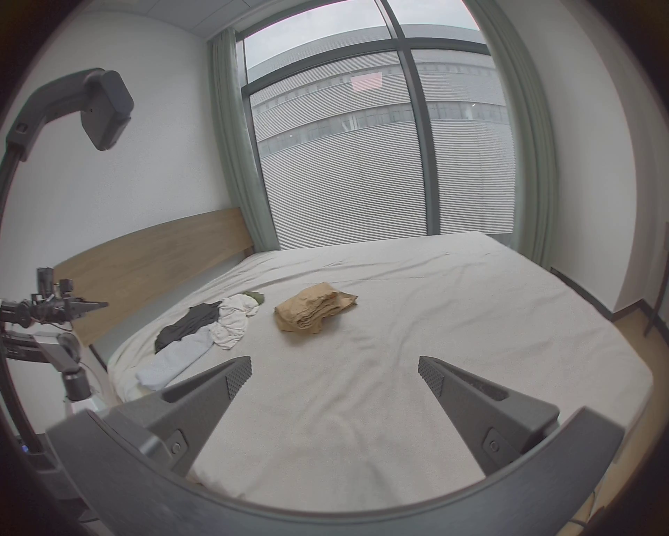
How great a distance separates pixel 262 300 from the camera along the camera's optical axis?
75.2 cm

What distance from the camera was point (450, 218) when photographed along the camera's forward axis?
3.976ft

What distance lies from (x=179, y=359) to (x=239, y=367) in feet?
2.042

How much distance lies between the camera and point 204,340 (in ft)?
1.734

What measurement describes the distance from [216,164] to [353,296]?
5.457 ft

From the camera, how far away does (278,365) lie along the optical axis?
424 mm

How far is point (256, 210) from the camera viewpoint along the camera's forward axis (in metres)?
1.468

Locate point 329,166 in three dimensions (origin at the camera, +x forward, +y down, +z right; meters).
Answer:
(1.358, -0.829, -0.034)

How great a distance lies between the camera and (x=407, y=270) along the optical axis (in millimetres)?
777

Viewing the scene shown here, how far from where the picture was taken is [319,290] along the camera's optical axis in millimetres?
696

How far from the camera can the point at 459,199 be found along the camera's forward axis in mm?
1139

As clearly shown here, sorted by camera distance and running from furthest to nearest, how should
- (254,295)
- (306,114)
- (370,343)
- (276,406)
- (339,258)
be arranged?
(306,114)
(339,258)
(254,295)
(370,343)
(276,406)

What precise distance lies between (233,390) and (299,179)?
1.621m

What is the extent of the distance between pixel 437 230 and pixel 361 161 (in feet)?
2.616

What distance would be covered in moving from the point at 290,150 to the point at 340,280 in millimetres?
1264

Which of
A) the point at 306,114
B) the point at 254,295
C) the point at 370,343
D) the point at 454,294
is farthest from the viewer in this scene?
the point at 306,114

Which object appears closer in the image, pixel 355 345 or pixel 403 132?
pixel 355 345

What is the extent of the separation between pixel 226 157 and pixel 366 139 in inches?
48.37

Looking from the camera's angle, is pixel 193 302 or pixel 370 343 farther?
pixel 193 302

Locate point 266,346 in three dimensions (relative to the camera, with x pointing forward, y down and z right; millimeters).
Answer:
(500, 233, -203)

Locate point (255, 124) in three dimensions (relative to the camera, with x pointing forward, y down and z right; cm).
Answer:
(134.1, -134.8, -73.0)

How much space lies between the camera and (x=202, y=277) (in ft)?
3.675

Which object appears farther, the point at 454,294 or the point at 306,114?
the point at 306,114
